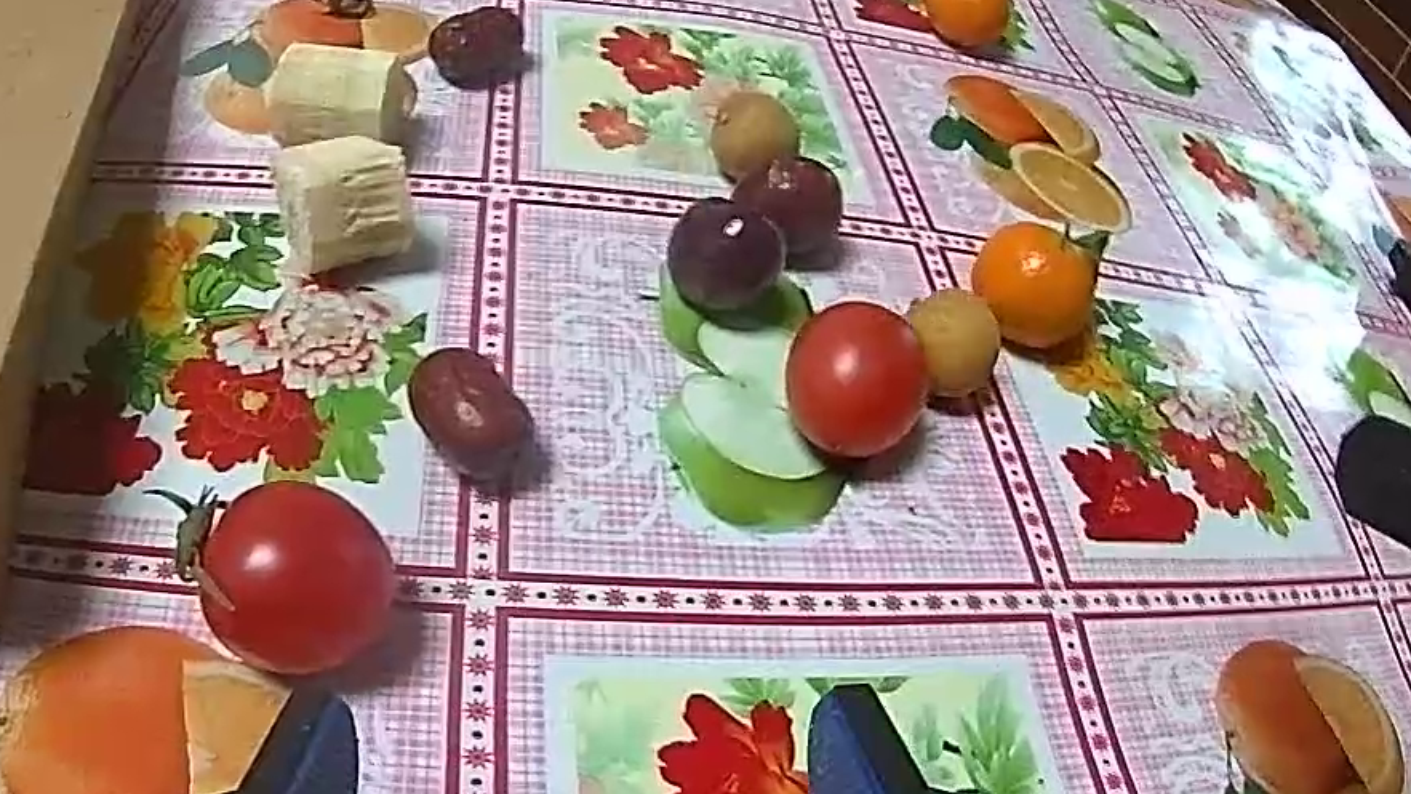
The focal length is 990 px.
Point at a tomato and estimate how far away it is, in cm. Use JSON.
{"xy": [295, 573], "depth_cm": 15.1}
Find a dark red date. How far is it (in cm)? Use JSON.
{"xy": [467, 401], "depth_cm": 19.1}
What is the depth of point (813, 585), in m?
0.194
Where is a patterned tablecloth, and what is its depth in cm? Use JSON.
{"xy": [949, 652], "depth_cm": 18.8}
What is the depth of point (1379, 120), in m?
0.418
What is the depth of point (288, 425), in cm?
20.2
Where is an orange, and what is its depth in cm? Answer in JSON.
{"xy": [1031, 279], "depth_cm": 23.4}
